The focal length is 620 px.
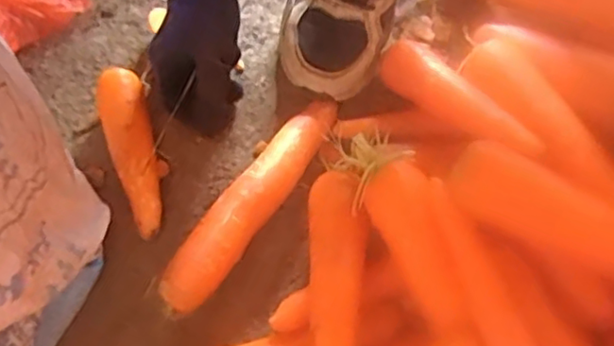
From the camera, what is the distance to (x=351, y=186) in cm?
49.1

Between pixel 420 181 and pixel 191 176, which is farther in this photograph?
pixel 191 176

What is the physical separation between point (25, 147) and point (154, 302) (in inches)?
7.59

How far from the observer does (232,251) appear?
500mm

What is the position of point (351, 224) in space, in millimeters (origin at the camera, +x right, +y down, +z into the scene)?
(34, 39, 468)

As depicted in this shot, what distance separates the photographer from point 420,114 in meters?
0.55

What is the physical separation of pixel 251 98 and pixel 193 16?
98mm

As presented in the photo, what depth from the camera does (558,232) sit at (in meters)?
0.44

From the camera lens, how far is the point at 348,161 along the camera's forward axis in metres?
0.52

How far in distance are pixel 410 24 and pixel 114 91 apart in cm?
28.7

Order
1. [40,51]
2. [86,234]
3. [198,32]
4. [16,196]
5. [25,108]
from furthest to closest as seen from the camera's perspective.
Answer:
[40,51] → [198,32] → [86,234] → [25,108] → [16,196]

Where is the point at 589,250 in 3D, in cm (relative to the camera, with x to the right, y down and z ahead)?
(20.2, 5.6, 44.3)

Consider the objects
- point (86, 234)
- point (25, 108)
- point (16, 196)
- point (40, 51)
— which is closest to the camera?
point (16, 196)

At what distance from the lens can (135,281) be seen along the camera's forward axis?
20.78 inches

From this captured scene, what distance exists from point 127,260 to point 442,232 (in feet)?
0.89

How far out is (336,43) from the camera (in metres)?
0.54

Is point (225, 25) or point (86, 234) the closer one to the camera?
point (86, 234)

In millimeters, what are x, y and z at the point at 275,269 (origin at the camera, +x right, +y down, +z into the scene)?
(-27, 83, 531)

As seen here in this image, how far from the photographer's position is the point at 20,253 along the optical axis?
14.46 inches

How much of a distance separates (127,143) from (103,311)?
0.14 meters

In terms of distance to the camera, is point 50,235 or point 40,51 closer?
point 50,235

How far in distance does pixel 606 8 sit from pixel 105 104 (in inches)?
17.10

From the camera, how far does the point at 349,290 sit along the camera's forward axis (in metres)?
0.44
